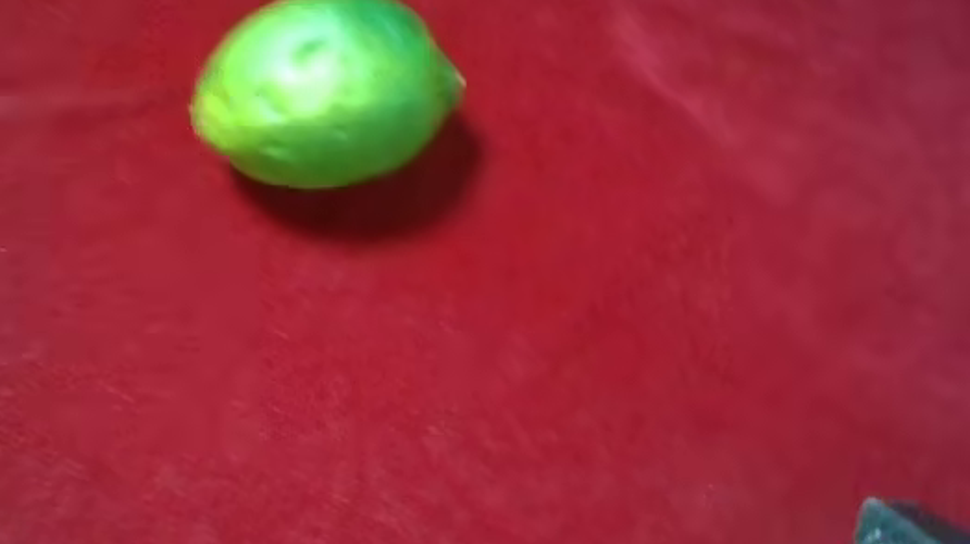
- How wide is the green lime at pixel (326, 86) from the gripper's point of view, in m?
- For the green lime at pixel (326, 86), the width is 0.077 m.
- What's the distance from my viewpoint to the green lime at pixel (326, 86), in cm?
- The camera is separated from the green lime at pixel (326, 86) by 35.6 cm.
